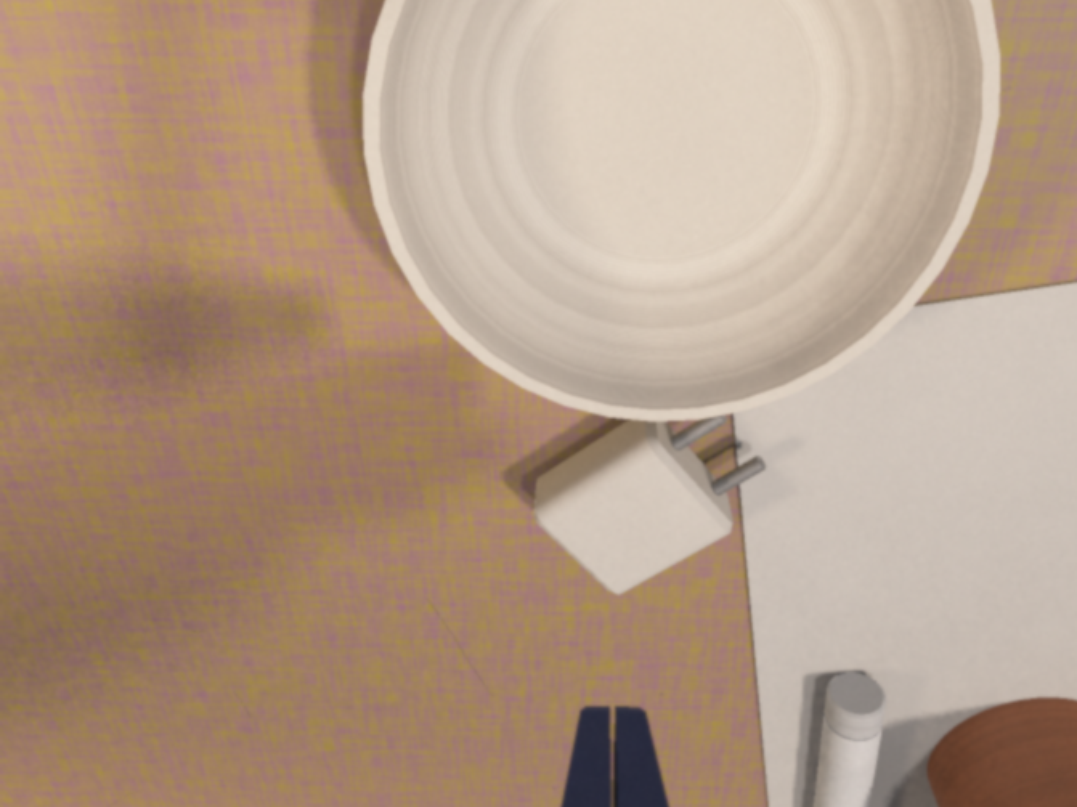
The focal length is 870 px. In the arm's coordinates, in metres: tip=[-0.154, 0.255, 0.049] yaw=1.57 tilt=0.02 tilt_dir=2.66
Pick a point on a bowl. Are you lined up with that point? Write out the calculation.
Bowl: pixel (678, 169)
Spot straight below the gripper: (600, 336)
Error right in the image ≈ 0.017 m
Error up in the image ≈ 0.036 m
Image right, in the arm's axes = (cos(yaw), sin(yaw)) = (cos(1.57), sin(1.57)) = (0.001, 1.000)
Image up, in the arm's axes = (-sin(yaw), cos(yaw)) = (-1.000, 0.001)
Move = error right × image right + error up × image up = 0.017 × (0.001, 1.000) + 0.036 × (-1.000, 0.001) = (-0.036, 0.017) m
New position = tip + move = (-0.154, 0.255) + (-0.036, 0.017) = (-0.190, 0.272) m
Distance to move = √((-0.036)² + 0.017²) = 0.040 m
Lined up (within 0.02 m)? 0.040 ≥ 0.02, so no
